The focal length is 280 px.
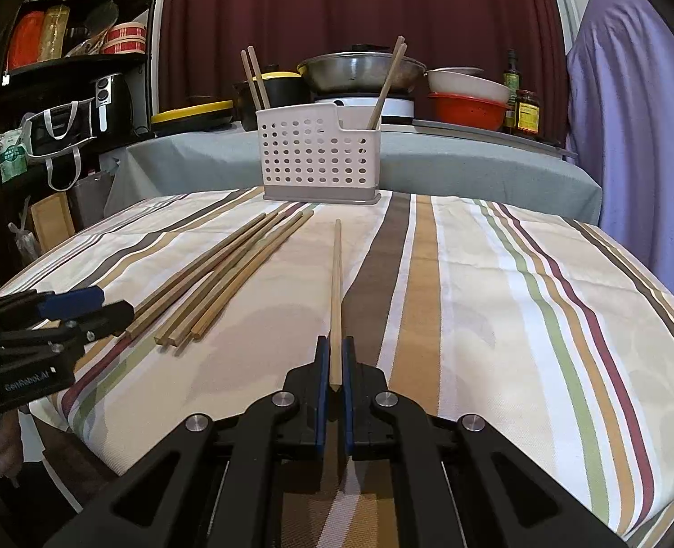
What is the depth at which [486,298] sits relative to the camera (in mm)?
179

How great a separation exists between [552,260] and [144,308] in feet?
1.250

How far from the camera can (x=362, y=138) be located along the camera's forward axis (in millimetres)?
344

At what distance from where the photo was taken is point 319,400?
0.078m

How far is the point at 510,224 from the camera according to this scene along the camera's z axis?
319 mm

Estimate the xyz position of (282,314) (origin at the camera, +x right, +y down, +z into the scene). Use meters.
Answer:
(-0.034, 0.025, 0.172)

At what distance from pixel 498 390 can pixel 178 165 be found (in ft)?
2.685

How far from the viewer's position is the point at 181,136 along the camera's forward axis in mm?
636

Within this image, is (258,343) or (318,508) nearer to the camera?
(318,508)

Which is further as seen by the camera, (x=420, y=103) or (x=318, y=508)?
(x=420, y=103)

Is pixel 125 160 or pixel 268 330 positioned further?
pixel 125 160

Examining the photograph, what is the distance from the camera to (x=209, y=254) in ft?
0.820

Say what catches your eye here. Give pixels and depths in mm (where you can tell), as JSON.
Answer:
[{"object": "black shelf", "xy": [65, 98]}, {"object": "grey-covered counter", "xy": [470, 161], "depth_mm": 448}, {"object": "steel pan", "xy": [363, 71], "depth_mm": 476}, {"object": "white perforated utensil holder", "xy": [320, 155], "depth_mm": 367}, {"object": "single chopstick", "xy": [336, 283], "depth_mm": 189}]

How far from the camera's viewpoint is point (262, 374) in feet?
0.425

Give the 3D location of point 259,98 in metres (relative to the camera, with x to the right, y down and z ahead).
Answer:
(-0.118, -0.268, 0.352)

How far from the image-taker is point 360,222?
0.320 meters

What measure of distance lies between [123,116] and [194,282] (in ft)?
3.743

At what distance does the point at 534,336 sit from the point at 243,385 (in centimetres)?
17.3
